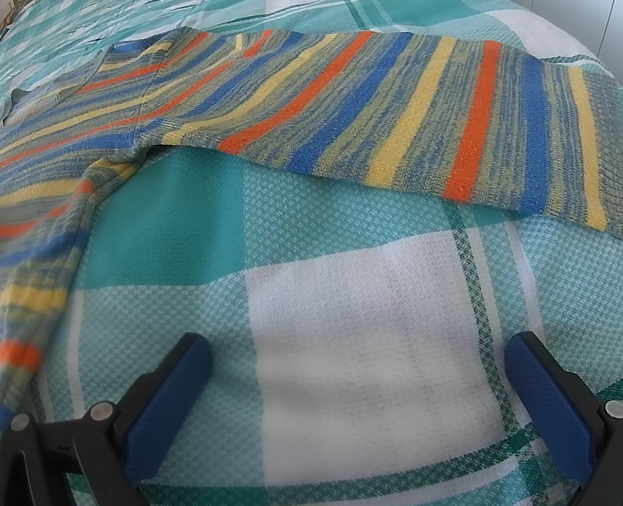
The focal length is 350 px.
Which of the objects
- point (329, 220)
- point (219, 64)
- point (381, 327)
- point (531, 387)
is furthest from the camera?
point (219, 64)

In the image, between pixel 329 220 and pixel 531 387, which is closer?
pixel 531 387

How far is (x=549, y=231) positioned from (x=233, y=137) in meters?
0.127

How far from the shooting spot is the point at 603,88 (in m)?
0.120

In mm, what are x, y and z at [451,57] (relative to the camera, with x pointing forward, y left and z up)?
(148, -70, 102)

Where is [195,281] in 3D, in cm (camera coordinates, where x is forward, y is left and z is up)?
(10.8, 3.8, -0.9)

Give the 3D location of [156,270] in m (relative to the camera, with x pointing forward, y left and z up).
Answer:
(0.113, 0.054, -0.007)

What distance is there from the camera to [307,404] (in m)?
0.083

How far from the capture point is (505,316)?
0.084 metres

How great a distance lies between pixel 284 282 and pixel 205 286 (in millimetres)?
26

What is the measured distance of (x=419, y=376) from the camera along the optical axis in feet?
0.268

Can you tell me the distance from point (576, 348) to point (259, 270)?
0.322 ft

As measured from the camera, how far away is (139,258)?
0.383 feet

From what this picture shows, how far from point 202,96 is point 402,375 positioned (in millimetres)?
178

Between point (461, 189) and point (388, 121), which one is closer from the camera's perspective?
point (461, 189)

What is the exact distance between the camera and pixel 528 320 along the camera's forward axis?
0.081 m

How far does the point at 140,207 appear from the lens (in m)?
0.132

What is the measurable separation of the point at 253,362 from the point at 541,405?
0.248ft

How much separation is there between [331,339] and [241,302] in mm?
29

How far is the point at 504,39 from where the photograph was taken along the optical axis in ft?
0.515

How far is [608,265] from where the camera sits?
0.266ft

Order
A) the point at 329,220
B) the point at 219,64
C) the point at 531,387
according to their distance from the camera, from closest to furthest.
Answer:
the point at 531,387 → the point at 329,220 → the point at 219,64
